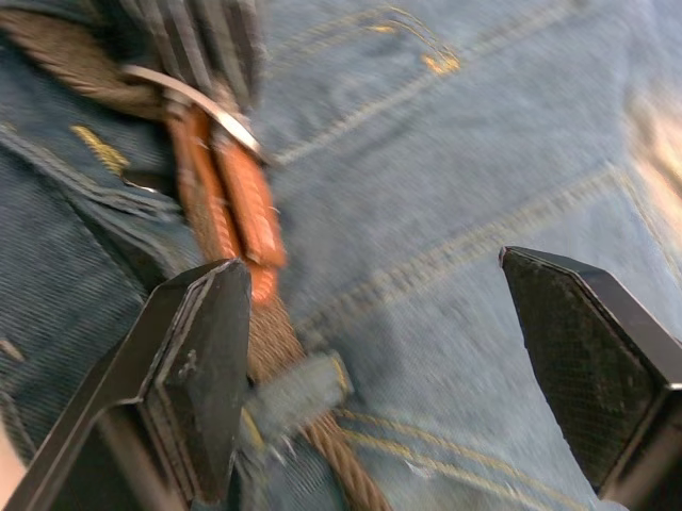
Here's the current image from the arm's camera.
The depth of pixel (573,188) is 20.3 cm.
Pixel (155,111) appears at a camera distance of 13.3 cm.
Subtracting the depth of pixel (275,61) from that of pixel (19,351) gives -6.2 cm.
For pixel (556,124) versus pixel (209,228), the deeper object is pixel (556,124).
